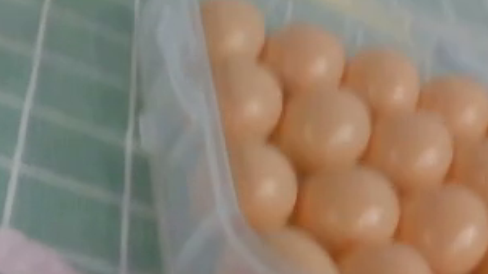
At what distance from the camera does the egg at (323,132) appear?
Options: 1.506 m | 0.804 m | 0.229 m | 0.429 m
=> 0.429 m
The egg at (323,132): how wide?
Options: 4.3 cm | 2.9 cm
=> 4.3 cm
